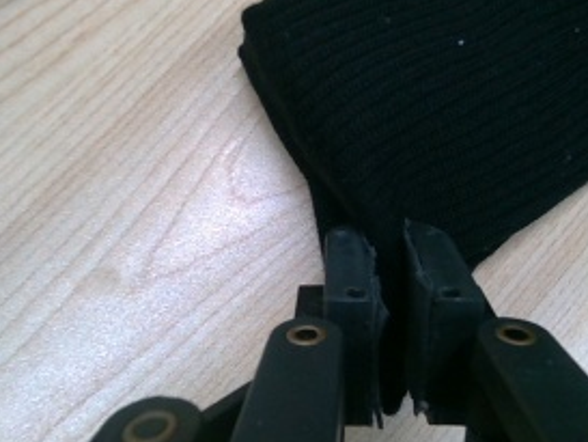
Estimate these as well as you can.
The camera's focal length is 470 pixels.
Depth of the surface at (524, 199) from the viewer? Relative to the camera, the surface at (524, 199) sits at a depth of 9.7 centimeters.
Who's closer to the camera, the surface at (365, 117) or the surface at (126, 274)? In this photo, of the surface at (365, 117) and the surface at (126, 274), the one closer to the camera is the surface at (365, 117).
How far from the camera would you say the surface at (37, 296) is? Seen from the camera, the surface at (37, 296) lies at a depth of 11.2 centimeters.
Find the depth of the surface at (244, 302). The estimated depth of the surface at (244, 302) from the camera is 11.3 centimeters.
